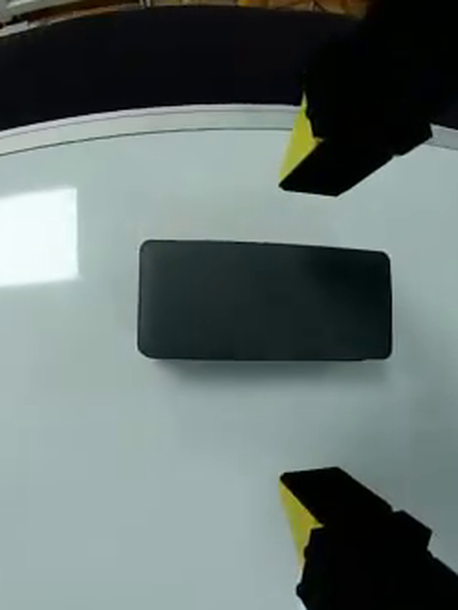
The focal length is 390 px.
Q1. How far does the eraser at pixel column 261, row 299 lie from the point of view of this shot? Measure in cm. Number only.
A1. 15.2

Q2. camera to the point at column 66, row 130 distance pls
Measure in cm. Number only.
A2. 18.9

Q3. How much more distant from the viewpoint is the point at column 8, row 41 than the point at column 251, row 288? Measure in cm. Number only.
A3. 4.5

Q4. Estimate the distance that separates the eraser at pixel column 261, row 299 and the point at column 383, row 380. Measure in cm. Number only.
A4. 9.5

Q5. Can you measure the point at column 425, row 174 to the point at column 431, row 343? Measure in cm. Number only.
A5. 10.5

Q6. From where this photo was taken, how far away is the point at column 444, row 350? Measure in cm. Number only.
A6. 20.4

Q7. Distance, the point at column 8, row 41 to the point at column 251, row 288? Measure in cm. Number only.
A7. 24.9

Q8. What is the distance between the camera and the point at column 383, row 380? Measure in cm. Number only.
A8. 19.6

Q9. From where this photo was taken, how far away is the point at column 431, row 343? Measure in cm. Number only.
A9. 20.3

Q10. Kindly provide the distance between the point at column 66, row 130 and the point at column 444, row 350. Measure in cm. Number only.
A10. 25.0

